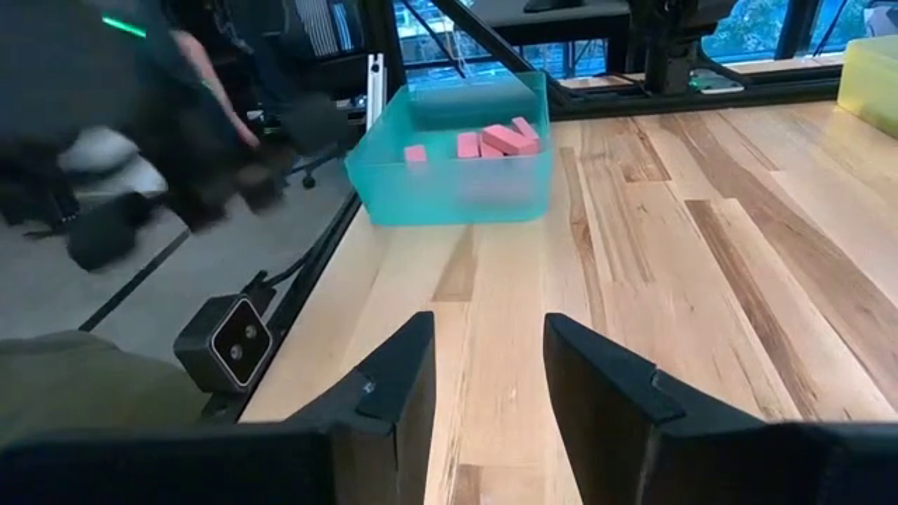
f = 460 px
**Question:** if the teal tray at [451, 190] stays where it is, does the gripper have to go left to line up with it?
**Answer:** Yes

**Question:** What displacement of the teal tray at [451, 190], in camera-frame left/right, up/down and forward/back, would make it coincide with the pink block at [500, 135]? Give it in centimeters.
**Answer:** Right by 5.3 centimeters, up by 7.6 centimeters, forward by 10.7 centimeters

